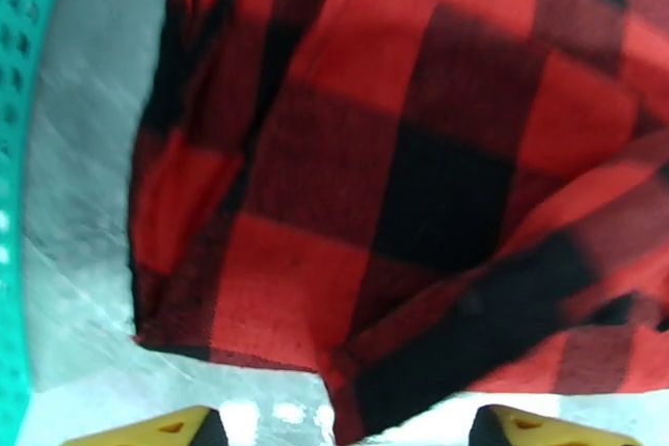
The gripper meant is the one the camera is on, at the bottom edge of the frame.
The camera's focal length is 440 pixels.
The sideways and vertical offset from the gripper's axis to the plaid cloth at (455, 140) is 2.8 cm to the right and 4.6 cm up.
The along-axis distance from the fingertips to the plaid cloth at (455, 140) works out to 6.0 cm.
